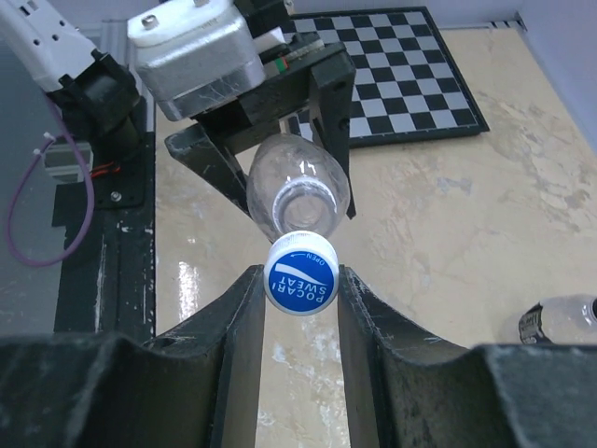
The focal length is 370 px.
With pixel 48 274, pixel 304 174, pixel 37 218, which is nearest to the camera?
pixel 304 174

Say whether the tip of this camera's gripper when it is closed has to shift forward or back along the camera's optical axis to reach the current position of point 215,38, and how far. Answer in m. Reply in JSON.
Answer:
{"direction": "back", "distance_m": 0.028}

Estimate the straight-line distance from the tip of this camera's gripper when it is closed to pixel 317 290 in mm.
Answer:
17

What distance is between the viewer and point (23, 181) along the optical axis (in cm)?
49.5

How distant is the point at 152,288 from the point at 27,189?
23.2 centimetres

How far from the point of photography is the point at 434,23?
0.691m

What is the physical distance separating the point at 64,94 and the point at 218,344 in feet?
1.433

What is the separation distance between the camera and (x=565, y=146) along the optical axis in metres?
0.604

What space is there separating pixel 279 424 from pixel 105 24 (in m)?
0.711

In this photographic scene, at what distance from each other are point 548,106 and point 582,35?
138 millimetres

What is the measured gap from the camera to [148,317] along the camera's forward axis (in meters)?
0.434

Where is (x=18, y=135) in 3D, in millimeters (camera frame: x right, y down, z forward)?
(-420, -137, 529)

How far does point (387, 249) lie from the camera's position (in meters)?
0.497

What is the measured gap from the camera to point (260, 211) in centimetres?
20.3

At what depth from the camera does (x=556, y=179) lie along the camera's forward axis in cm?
57.1

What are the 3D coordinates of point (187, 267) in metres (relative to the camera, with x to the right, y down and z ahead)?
(-0.151, 0.048, 0.466)

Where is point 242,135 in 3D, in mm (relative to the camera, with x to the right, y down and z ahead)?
(-41, -61, 239)

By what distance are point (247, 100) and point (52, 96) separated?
341 millimetres

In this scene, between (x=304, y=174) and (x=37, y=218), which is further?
(x=37, y=218)

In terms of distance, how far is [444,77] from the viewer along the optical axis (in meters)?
0.626

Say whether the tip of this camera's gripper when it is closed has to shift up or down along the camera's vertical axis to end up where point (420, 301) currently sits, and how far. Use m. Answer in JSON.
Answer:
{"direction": "down", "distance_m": 0.073}

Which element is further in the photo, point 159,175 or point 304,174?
point 159,175

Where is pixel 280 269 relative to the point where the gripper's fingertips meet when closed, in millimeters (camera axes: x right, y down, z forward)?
(-8, -4, -17)

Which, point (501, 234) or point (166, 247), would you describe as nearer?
point (166, 247)

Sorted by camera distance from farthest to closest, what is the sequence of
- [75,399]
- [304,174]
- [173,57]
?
1. [304,174]
2. [173,57]
3. [75,399]

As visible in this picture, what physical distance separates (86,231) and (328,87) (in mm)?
413

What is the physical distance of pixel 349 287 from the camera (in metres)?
0.115
